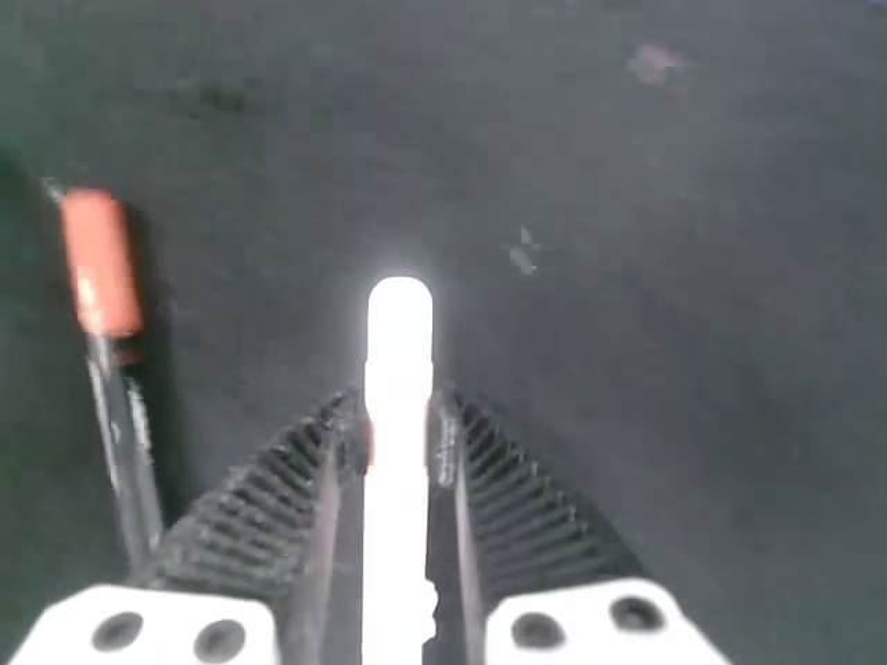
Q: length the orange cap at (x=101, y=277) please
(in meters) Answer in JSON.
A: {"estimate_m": 0.028}
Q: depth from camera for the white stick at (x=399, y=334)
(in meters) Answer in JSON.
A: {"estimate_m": 0.123}
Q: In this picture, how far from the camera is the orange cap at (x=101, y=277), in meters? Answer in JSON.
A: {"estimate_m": 0.115}
